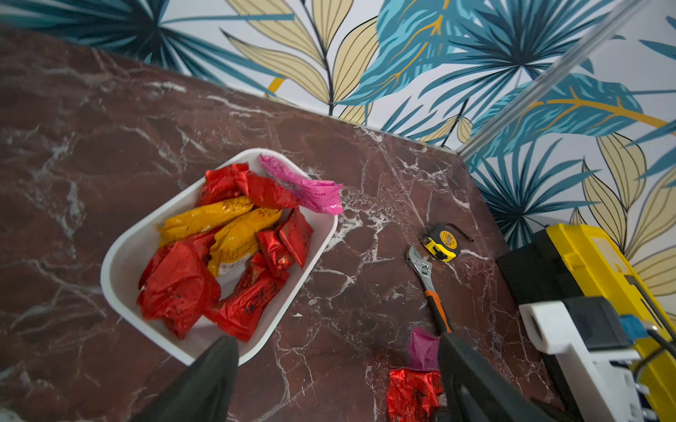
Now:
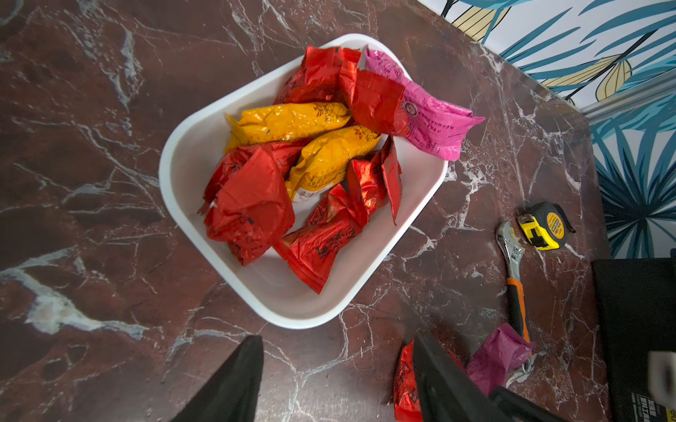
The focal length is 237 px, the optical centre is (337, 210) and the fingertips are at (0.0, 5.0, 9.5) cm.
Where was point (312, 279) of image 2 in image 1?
[241, 332]
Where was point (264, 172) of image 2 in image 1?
[183, 257]
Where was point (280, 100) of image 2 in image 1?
[197, 204]
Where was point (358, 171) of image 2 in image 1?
[265, 239]
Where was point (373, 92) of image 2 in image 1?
[259, 186]
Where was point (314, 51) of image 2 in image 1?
[211, 172]
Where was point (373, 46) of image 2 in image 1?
[265, 153]
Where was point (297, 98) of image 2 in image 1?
[208, 201]
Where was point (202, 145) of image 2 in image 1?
[136, 250]
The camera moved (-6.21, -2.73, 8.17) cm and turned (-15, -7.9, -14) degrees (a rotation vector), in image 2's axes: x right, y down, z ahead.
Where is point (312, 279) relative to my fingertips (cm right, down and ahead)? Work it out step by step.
In image 1: (241, 332)
Lens distortion: small
With the camera's turn undone = (241, 332) rotated by (15, 7.9, 14) degrees = (267, 239)
Parallax in x = 267 - 312 = -45 px
Pixels from centre = 267 - 337 = -70 px
Depth = (focal length · move right - pixels from centre · move ahead) / parallax = (237 · (-6.21) - (-70) · 8.17) / (-45) = (-1471.77 - (-571.9)) / (-45) = -899.87 / (-45) = 20.0 cm
Right of the camera ≈ -2.1 cm
Down from the camera ≈ 5.5 cm
Offset = (right, down, depth) - fingertips = (-2.1, 5.5, 20.0) - (0.0, 5.0, 9.5) = (-2.1, 0.5, 10.5) cm
If I closed now, would that point be between the fingertips? no
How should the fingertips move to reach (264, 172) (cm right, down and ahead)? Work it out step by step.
In image 1: (183, 257)
Lens distortion: small
With the camera's turn undone = (183, 257) rotated by (15, 7.9, 14) degrees = (227, 162)
Parallax in x = 227 - 264 = -37 px
Pixels from centre = 227 - 337 = -110 px
Depth = (focal length · move right - pixels from centre · move ahead) / parallax = (237 · (-6.21) - (-110) · 8.17) / (-37) = (-1471.77 - (-898.7)) / (-37) = -573.07 / (-37) = 15.5 cm
Right of the camera ≈ -4.7 cm
Down from the camera ≈ -2.3 cm
Offset = (right, down, depth) - fingertips = (-4.7, -2.3, 15.5) - (0.0, 5.0, 9.5) = (-4.7, -7.3, 6.0) cm
If I closed now, would that point be between the fingertips? no
